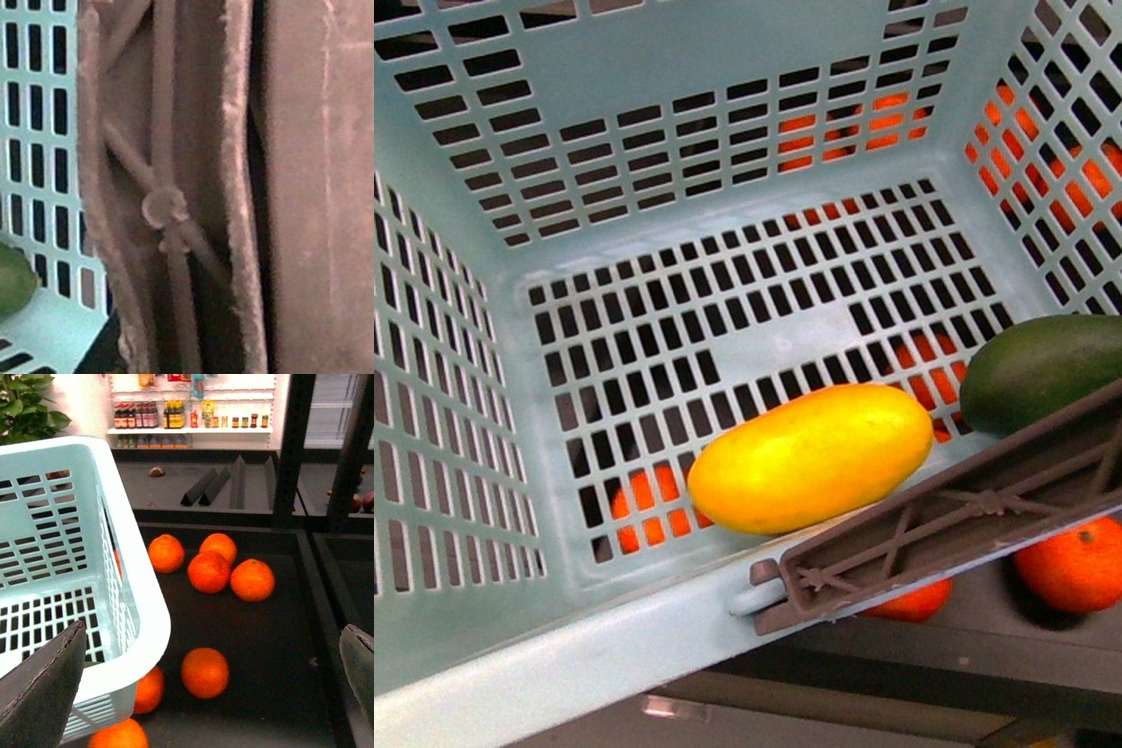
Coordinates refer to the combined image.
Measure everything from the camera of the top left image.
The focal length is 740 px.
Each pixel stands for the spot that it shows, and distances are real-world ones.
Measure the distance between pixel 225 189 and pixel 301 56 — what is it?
0.047 feet

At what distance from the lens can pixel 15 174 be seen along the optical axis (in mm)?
347

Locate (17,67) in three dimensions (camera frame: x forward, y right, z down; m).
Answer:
(0.343, -0.080, -0.057)

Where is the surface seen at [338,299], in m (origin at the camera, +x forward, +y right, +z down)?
(0.071, 0.014, 0.011)

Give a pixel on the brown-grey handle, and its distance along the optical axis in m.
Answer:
[286,150], 0.070 m

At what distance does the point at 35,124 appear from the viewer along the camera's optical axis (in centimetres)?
33.9

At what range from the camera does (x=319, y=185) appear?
71 mm

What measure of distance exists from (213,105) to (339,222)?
17 mm

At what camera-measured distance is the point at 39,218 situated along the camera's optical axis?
346 mm

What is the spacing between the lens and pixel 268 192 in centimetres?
7.1

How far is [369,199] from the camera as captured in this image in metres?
0.072

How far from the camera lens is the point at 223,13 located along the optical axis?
0.239 feet

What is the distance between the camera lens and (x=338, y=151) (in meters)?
0.071

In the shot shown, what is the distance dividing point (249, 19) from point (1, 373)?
0.278 m
